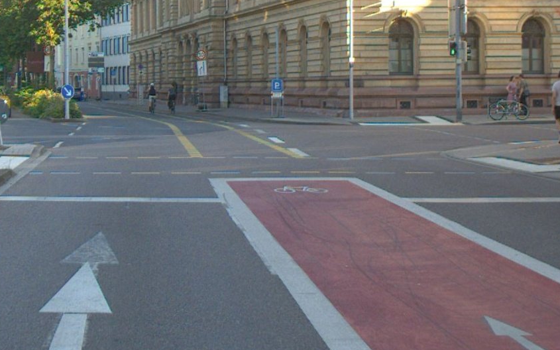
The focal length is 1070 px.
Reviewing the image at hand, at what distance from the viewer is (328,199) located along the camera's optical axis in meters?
14.6

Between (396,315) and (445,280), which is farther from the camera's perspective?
(445,280)

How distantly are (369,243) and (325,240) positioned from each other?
442mm

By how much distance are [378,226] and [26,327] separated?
6079 millimetres

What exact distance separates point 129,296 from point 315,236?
3645mm

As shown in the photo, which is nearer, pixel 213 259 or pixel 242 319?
pixel 242 319

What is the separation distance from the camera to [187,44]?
78636mm

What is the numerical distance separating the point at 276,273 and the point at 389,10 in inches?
1602

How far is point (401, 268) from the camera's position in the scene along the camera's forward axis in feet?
31.2

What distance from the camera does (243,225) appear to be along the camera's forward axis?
1196 cm

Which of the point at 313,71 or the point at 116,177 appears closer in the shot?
the point at 116,177

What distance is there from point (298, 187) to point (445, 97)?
34067 millimetres

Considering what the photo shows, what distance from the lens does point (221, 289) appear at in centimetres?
826

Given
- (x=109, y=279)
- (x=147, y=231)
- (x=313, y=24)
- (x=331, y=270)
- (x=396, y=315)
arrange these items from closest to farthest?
(x=396, y=315) → (x=109, y=279) → (x=331, y=270) → (x=147, y=231) → (x=313, y=24)

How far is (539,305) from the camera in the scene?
794 centimetres

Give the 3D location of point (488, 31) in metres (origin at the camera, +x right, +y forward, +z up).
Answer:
(9.47, 49.56, 6.25)

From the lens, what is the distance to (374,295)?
8168 mm

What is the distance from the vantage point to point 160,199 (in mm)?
14429

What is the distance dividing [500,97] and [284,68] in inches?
613

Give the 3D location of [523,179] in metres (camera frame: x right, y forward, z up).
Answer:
(3.92, 17.86, -0.05)

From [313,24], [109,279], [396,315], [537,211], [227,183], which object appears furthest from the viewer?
[313,24]

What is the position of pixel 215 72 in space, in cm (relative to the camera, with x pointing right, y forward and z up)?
(-417, 6938, 632)

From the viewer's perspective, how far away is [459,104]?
4625 centimetres
